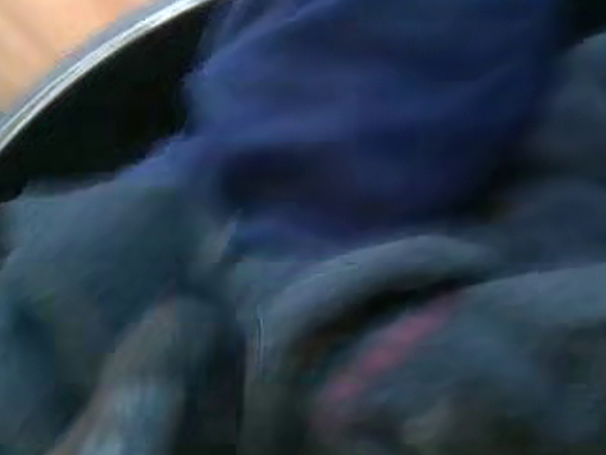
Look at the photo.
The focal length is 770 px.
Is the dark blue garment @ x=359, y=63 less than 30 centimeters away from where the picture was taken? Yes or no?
Yes
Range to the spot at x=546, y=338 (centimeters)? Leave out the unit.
9.9
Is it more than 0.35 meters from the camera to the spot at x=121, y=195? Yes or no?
No
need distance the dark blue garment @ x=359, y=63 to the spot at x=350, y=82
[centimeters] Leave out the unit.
0.5
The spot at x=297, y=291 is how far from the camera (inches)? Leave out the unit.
4.9
